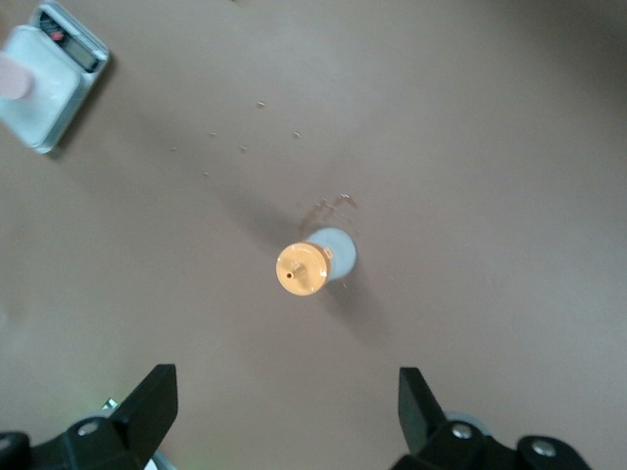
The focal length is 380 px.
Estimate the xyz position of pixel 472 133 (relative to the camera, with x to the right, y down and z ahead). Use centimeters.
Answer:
(20.0, -13.2, 48.2)

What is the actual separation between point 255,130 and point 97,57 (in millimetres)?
279

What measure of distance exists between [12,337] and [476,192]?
812mm

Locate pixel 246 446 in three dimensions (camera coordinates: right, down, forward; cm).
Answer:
(-10.8, 32.4, 58.2)

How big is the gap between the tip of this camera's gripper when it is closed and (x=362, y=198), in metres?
0.380

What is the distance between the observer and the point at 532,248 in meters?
0.475

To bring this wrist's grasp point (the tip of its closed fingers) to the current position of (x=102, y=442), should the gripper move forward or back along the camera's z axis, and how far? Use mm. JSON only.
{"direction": "back", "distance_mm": 64}

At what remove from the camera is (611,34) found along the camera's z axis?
1.450 ft

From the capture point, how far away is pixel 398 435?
1.729 feet

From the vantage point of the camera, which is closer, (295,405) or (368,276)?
(368,276)

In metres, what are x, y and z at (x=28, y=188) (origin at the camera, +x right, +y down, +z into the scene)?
(-0.495, -0.083, 0.647)

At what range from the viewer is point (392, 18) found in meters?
0.496

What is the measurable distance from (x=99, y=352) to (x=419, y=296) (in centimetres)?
53.3

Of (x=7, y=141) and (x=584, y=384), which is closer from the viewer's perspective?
(x=584, y=384)

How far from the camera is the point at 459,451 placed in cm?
9.6

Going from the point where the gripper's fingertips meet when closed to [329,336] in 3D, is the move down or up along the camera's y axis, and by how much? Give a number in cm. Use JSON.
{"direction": "down", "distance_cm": 8.3}

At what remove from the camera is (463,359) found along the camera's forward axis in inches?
19.74

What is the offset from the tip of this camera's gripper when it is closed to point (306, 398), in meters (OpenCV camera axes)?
(-0.004, 0.178, 0.391)

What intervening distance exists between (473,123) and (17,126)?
690 millimetres

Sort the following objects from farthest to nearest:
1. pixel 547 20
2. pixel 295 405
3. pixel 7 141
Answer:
pixel 7 141
pixel 295 405
pixel 547 20

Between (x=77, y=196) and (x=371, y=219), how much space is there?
0.486 meters

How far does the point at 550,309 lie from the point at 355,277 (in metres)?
0.249

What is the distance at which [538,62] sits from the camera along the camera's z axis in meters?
0.460

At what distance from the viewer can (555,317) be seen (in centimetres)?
47.3

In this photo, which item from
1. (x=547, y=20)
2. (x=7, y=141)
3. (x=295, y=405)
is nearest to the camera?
(x=547, y=20)

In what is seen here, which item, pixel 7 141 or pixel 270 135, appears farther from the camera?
pixel 7 141

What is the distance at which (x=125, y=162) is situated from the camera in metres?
0.600
